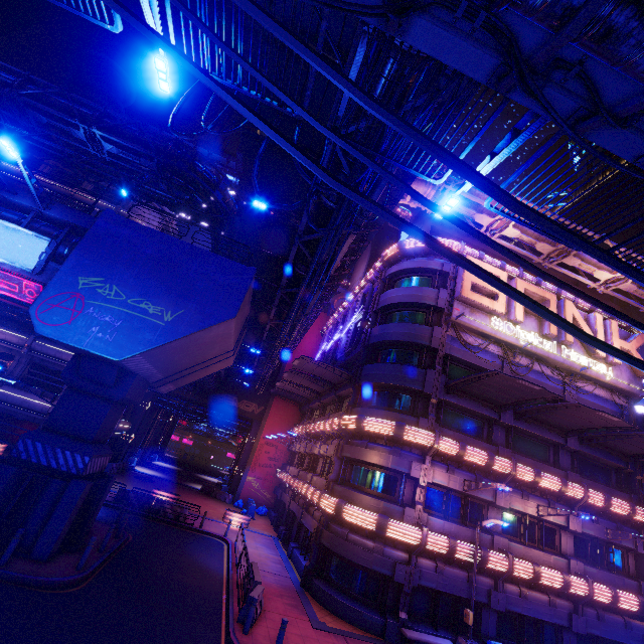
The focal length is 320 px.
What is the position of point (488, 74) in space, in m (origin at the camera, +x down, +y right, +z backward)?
(-3.99, 2.69, -5.21)

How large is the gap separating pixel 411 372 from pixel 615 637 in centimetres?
1751

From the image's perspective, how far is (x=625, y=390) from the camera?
22469 mm

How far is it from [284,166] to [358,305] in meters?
14.8

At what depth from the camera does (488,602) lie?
16312mm

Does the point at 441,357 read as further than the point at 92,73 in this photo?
No

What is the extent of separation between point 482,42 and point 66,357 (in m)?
36.8

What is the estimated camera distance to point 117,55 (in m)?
43.5

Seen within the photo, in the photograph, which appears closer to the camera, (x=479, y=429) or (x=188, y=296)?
(x=188, y=296)

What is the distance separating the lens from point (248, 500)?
34312mm

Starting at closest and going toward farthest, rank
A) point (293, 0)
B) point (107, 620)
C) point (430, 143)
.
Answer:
1. point (430, 143)
2. point (293, 0)
3. point (107, 620)

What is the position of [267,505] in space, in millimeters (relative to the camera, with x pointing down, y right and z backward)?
(20531, -6131, -36000)

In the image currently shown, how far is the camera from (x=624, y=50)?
154 inches

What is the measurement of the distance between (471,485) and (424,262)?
14574mm

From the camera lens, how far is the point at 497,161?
6680 millimetres

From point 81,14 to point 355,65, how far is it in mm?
5669

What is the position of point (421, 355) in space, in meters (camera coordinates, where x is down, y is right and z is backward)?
(2.18, 6.42, -20.84)

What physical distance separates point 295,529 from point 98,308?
874 inches

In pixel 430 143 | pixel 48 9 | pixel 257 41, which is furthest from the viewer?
pixel 48 9

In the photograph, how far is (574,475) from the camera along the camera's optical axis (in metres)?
20.0

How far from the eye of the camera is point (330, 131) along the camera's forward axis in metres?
1.55

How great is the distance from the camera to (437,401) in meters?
19.8

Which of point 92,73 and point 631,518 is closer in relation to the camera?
point 631,518
